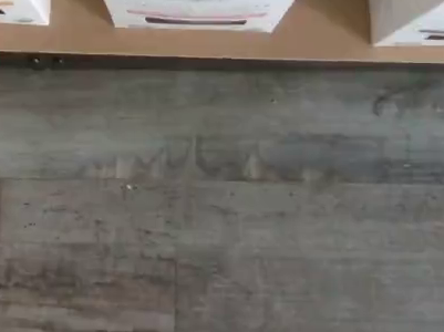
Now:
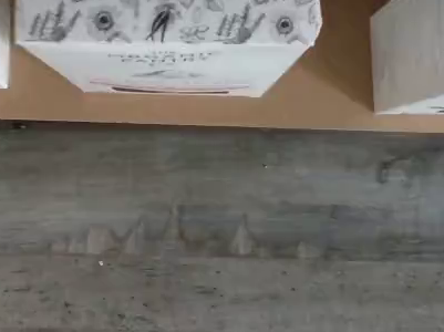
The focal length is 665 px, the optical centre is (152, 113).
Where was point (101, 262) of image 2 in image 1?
[128, 186]
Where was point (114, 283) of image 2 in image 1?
[140, 204]
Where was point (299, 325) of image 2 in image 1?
[304, 239]
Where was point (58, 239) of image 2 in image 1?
[90, 166]
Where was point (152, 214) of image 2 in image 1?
[173, 143]
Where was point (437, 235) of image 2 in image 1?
[427, 160]
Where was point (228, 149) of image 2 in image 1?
[241, 86]
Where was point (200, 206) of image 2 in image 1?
[217, 136]
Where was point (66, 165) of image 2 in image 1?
[97, 100]
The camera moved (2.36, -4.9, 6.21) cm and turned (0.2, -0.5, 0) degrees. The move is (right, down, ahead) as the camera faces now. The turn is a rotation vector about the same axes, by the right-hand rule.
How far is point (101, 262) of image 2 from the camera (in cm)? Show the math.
Same point in image 1: (128, 186)
Lens distortion: small
With the camera's turn undone = (128, 186) rotated by (-0.2, 0.5, 0) degrees = (134, 188)
Shift in y = 188 - 262 = -74 px
Pixels from centre = 188 - 113 = 75 px
Depth = (focal length * move down - pixels from centre * move ahead) / shift = (665 * (-4.9) - 75 * 6.21) / (-74) = (-3258.5 - 465.75) / (-74) = -3724.25 / (-74) = 50.3 cm
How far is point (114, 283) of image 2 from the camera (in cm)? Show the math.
Same point in image 1: (140, 204)
Lens distortion: small
With the camera's turn undone = (140, 204) rotated by (-0.2, 0.5, 0) degrees = (146, 206)
Shift in y = 206 - 283 = -77 px
Pixels from centre = 206 - 113 = 93 px
Depth = (focal length * move down - pixels from centre * move ahead) / shift = (665 * (-4.9) - 93 * 6.21) / (-77) = (-3258.5 - 577.53) / (-77) = -3836.03 / (-77) = 49.8 cm
